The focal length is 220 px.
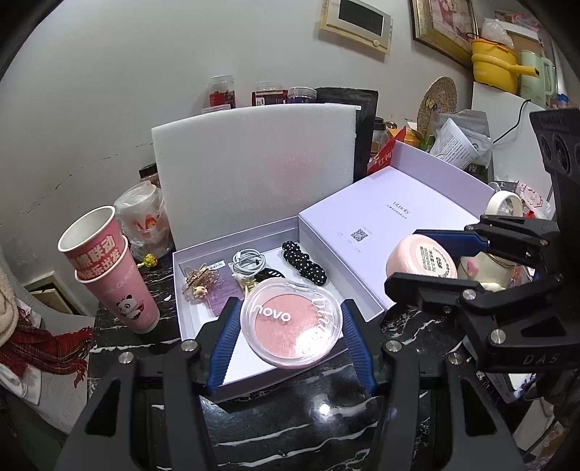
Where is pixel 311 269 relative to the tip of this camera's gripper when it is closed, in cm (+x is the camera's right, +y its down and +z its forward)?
(3.4, 0.2, 19.9)

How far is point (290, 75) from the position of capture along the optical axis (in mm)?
436

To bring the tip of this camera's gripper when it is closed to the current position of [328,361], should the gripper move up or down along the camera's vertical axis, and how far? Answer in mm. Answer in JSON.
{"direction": "down", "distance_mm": 106}

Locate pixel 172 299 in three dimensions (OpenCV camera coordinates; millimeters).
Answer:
(-186, 87, 313)

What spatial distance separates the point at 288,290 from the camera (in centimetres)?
12.3

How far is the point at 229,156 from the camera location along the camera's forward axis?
1.049 ft

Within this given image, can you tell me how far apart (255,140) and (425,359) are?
1.114ft

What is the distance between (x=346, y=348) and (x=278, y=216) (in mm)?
244

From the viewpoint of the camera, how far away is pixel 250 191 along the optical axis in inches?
13.97

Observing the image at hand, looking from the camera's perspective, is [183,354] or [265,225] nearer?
[183,354]

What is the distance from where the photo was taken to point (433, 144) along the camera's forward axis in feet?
1.57

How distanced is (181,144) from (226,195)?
0.380ft

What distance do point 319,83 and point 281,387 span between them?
646 mm

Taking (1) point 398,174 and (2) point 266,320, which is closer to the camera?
(2) point 266,320

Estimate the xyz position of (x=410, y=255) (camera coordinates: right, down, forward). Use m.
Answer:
(0.070, 0.006, 0.115)

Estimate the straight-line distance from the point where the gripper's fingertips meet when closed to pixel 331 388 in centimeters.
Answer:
16.1

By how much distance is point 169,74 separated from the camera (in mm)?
341

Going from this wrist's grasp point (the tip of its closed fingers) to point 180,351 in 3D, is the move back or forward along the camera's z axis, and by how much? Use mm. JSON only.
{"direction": "back", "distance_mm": 59}

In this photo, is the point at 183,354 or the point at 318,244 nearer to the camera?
the point at 183,354

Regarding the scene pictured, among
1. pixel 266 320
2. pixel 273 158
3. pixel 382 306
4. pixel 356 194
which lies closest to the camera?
pixel 266 320

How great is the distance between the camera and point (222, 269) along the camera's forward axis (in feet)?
1.10

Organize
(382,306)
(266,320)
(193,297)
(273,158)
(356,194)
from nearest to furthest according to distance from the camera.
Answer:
(266,320), (382,306), (193,297), (273,158), (356,194)

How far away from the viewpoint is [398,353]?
7.0cm

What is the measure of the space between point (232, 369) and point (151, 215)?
0.960ft

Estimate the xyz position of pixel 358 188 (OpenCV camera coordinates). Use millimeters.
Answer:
(125, -101, 377)

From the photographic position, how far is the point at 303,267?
13.21 inches

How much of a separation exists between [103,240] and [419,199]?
0.44m
